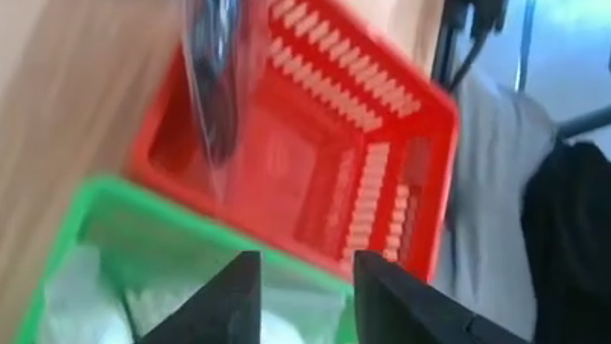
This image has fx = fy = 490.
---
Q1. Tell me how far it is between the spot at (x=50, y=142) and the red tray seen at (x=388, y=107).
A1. Around 16.9 cm.

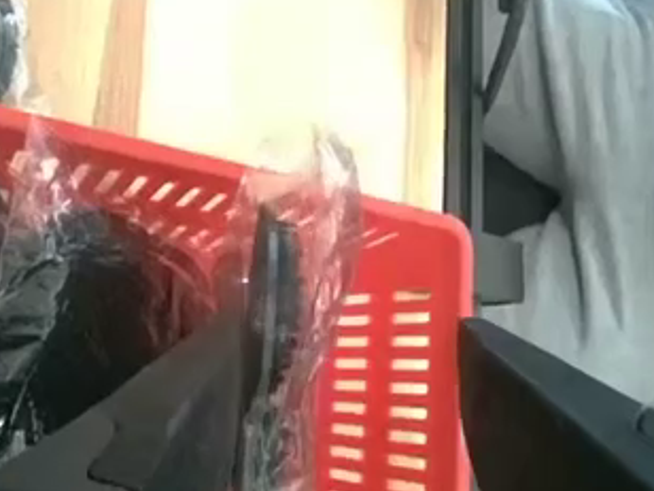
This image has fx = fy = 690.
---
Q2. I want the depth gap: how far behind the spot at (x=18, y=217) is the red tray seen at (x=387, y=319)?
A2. Around 8.9 cm.

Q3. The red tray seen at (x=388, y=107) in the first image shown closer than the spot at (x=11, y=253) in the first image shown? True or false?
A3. False.

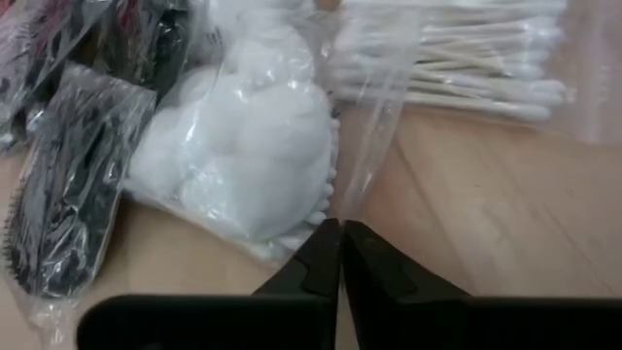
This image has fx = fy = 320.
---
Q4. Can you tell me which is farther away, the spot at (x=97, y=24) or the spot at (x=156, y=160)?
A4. The spot at (x=97, y=24).

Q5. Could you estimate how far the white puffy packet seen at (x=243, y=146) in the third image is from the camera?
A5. Around 10.8 cm.

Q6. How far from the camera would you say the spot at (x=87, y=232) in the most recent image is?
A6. Around 13.2 cm.

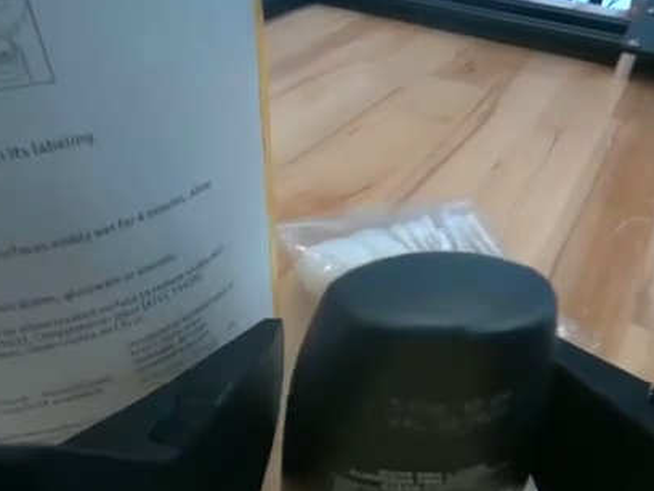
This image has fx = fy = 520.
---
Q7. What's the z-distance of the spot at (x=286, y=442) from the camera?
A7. Around 8.7 cm.

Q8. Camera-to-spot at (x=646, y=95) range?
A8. Around 37.3 cm.

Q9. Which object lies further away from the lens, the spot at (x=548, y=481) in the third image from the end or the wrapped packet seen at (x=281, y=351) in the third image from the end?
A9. The wrapped packet seen at (x=281, y=351) in the third image from the end.

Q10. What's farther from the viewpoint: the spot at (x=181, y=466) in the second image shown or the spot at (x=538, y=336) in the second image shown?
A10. The spot at (x=538, y=336) in the second image shown.

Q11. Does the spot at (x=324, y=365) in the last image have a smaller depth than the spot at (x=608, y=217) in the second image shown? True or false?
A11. True.

